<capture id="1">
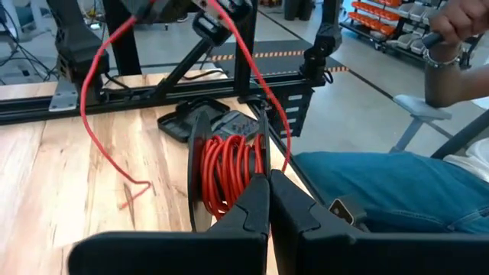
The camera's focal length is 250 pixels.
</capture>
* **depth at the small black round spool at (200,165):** 121mm
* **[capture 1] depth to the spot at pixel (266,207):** 71mm
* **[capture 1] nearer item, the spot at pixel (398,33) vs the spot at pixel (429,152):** The spot at pixel (429,152)
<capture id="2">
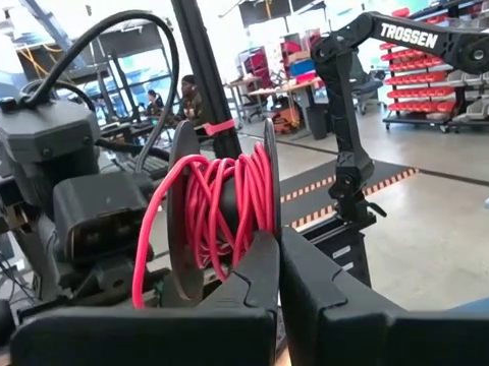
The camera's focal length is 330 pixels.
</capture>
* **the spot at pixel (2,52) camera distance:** 1222mm
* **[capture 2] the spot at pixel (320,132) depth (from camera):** 4813mm
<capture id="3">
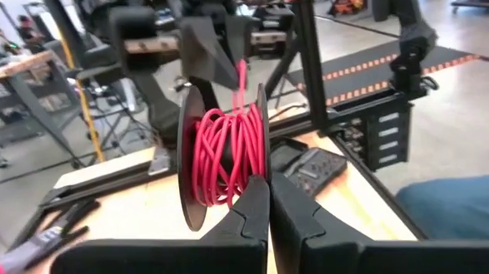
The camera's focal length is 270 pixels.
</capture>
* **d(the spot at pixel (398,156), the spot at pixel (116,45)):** 752mm
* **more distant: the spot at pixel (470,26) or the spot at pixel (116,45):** The spot at pixel (470,26)
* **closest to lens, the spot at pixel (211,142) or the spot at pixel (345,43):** The spot at pixel (211,142)
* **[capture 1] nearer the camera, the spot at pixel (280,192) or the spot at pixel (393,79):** The spot at pixel (280,192)
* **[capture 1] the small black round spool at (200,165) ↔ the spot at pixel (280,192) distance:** 51mm
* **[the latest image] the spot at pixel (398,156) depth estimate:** 745mm
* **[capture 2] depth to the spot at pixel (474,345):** 35mm
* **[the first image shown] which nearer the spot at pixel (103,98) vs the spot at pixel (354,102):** The spot at pixel (103,98)
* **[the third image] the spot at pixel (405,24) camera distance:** 620mm
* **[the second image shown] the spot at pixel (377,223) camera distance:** 2261mm
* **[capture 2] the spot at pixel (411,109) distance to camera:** 3913mm
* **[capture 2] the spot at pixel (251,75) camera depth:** 5702mm
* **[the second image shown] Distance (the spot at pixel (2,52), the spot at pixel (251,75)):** 4791mm
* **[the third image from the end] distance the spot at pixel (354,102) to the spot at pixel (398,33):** 1856mm
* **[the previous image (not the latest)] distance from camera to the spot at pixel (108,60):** 4953mm
